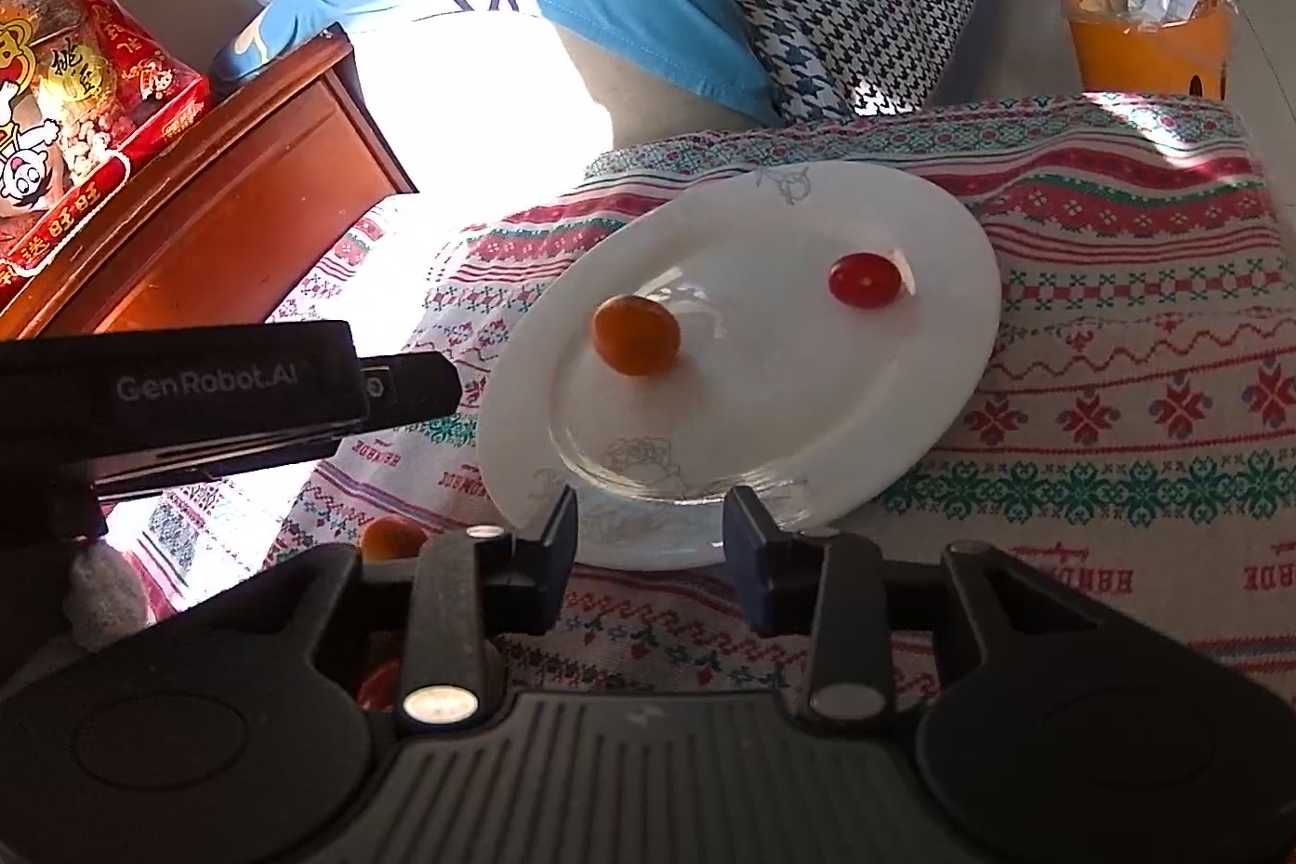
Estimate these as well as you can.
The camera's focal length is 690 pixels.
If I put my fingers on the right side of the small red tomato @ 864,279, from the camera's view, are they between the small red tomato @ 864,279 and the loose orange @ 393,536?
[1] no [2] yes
1

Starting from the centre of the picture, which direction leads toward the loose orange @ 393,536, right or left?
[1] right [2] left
2

